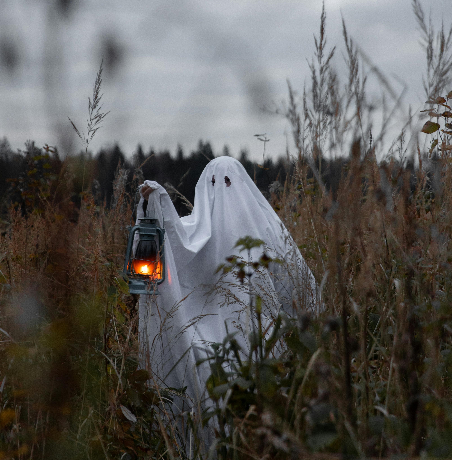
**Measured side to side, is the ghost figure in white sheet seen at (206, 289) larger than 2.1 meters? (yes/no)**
No

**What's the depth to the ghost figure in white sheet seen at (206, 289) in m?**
3.43 meters.

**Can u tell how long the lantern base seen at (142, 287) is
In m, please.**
It's 0.12 meters long.

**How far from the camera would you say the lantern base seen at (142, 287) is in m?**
About 2.54 meters from the camera.

